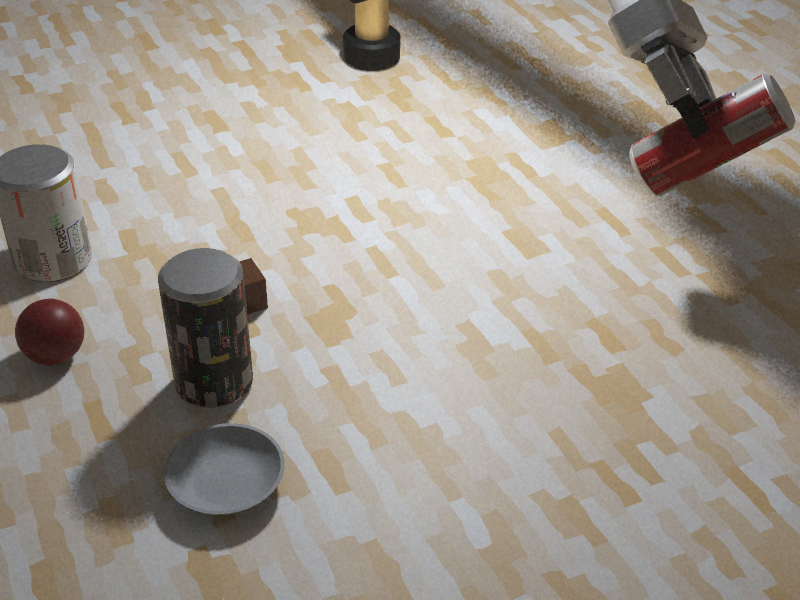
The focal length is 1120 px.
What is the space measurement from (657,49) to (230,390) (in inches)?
17.98

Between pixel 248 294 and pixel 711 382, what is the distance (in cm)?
41.3

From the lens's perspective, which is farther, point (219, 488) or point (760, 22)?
point (760, 22)

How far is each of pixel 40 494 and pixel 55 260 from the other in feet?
0.85

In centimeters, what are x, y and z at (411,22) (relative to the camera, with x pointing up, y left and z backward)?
(36.6, -1.5, -147.8)

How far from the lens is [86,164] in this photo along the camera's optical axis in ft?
3.96

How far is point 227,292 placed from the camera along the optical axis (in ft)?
2.82

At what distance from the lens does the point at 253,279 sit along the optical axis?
1.00 meters

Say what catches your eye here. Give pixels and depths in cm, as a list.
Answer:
- ball (49, 331): 92.9 cm
- can (724, 140): 94.7 cm

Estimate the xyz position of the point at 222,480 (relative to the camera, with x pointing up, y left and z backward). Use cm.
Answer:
(-13.9, 13.7, -86.4)

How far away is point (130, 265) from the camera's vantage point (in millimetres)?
1073

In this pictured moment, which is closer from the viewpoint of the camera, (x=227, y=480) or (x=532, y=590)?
(x=532, y=590)

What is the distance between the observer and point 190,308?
0.85 m

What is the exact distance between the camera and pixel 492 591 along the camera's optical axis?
2.606ft

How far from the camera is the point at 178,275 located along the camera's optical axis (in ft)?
2.85

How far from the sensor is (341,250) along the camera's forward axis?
3.597 ft

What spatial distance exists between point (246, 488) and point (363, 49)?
671 mm

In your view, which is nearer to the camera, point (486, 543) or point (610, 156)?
point (486, 543)
